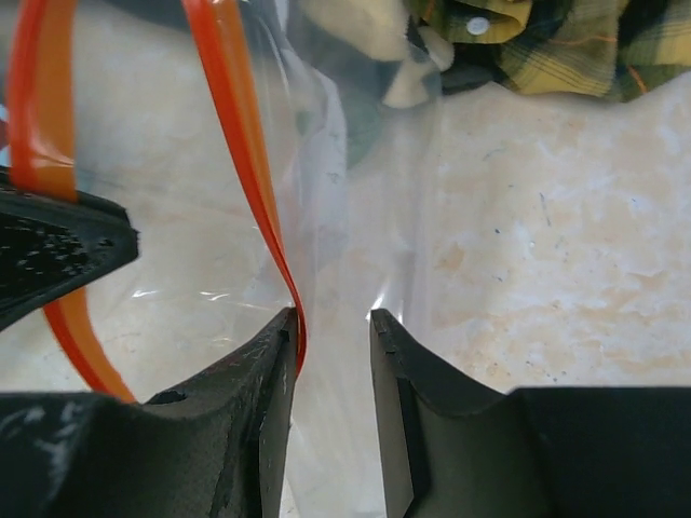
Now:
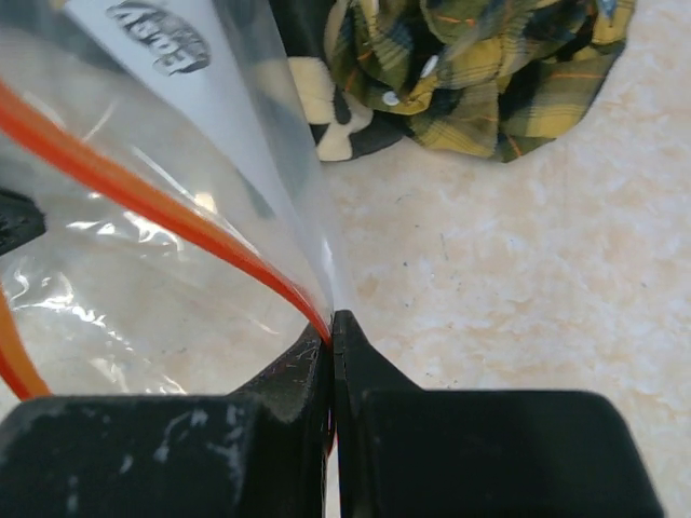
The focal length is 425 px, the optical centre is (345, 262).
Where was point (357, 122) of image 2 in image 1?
[436, 62]
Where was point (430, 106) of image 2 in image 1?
[527, 27]
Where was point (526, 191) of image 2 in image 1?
[652, 139]
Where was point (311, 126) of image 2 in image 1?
[379, 65]
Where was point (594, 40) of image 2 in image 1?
out of view
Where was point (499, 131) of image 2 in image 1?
[617, 59]
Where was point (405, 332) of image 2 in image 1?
[498, 312]
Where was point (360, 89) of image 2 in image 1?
[439, 18]
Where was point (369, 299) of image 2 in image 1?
[454, 272]
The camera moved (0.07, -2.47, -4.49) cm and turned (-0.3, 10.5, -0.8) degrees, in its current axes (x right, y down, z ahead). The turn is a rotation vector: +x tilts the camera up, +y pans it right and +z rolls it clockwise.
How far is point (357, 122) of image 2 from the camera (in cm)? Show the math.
In image 1: (436, 62)
Lens distortion: small
Corrected for the turn = (436, 62) rotated by (0.3, -10.5, 0.8) degrees = (360, 65)
Shift in y = 65 - 122 = -57 px
Pixels from centre = 65 - 262 = -197 px
Depth = (focal length * move down - pixels from centre * move ahead) / shift = (425 * (-2.47) - (-197) * (-4.49)) / (-57) = (-1049.75 - 884.53) / (-57) = -1934.28 / (-57) = 33.9 cm
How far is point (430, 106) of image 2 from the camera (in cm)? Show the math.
In image 1: (527, 27)
Lens distortion: small
Corrected for the turn = (527, 27) rotated by (0.3, -10.5, 0.8) degrees = (444, 40)
Shift in y = 40 - 106 = -66 px
Pixels from centre = 40 - 262 = -222 px
Depth = (focal length * move down - pixels from centre * move ahead) / shift = (425 * (-2.47) - (-222) * (-4.49)) / (-66) = (-1049.75 - 996.78) / (-66) = -2046.53 / (-66) = 31.0 cm
